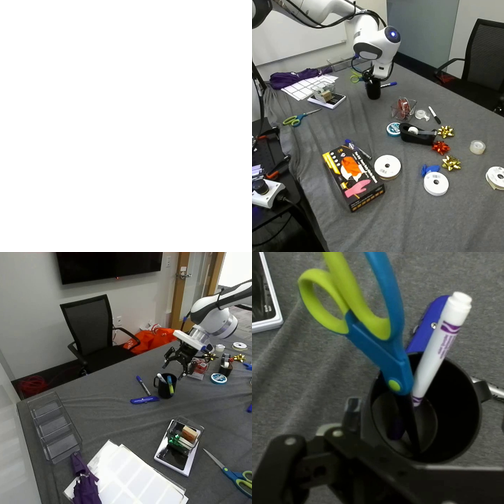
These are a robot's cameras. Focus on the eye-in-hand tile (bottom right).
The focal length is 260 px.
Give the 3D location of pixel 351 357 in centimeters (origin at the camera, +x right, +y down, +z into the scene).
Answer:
(-2.9, -2.3, 29.9)

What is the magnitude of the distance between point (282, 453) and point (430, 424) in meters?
0.19

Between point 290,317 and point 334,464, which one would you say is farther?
point 290,317

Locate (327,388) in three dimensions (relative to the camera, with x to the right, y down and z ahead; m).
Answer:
(-0.054, 0.011, 0.284)

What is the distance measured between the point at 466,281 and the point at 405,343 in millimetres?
135

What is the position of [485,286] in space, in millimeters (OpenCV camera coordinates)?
(147, -125, 360)

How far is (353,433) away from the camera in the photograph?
118 mm

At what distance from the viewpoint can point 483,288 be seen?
0.36m

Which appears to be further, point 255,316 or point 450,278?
point 450,278

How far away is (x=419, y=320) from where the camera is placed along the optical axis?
32.7cm

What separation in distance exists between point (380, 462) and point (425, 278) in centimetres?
31.3

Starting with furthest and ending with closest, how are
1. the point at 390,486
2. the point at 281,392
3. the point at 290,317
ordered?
the point at 290,317, the point at 281,392, the point at 390,486

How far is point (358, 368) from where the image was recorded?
0.30 m

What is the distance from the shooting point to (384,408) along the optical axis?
0.25 meters

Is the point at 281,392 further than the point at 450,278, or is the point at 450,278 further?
the point at 450,278

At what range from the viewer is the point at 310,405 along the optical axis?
27.5 centimetres

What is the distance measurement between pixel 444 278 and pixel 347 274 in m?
0.26

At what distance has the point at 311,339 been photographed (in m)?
0.30

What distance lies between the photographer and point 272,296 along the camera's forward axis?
29.6 centimetres

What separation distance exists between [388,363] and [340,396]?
0.442 feet

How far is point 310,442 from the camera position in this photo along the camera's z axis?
0.384 ft

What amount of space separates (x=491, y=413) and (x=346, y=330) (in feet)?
0.71

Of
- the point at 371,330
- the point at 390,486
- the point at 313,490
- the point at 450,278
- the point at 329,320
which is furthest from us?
the point at 450,278
